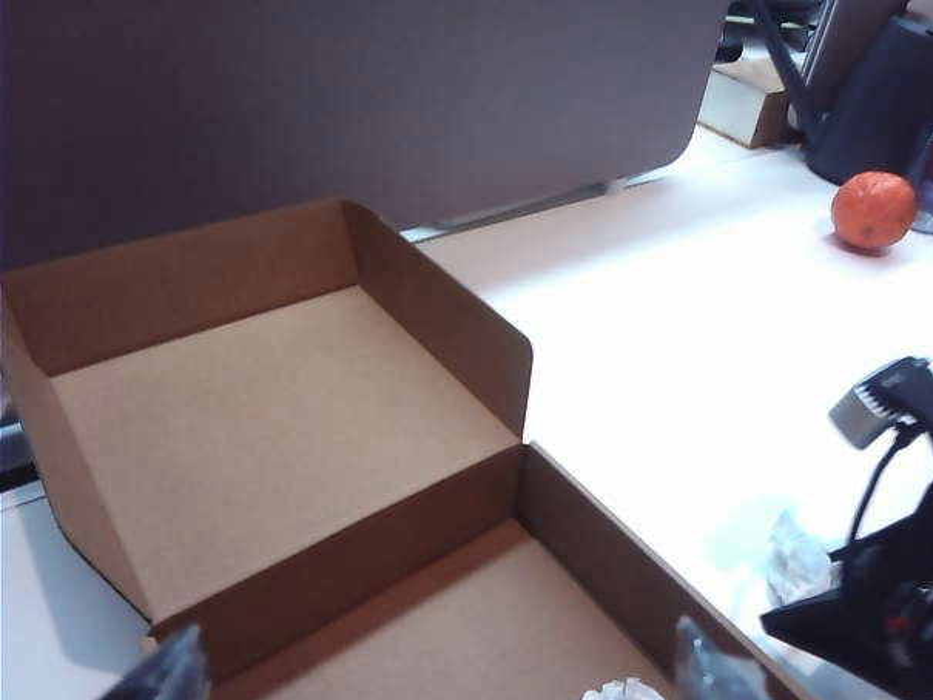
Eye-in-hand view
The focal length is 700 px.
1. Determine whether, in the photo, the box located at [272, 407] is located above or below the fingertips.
above
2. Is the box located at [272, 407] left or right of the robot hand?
left
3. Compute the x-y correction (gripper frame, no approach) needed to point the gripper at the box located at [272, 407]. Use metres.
left by 0.121, down by 0.123
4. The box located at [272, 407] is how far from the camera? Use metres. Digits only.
0.381
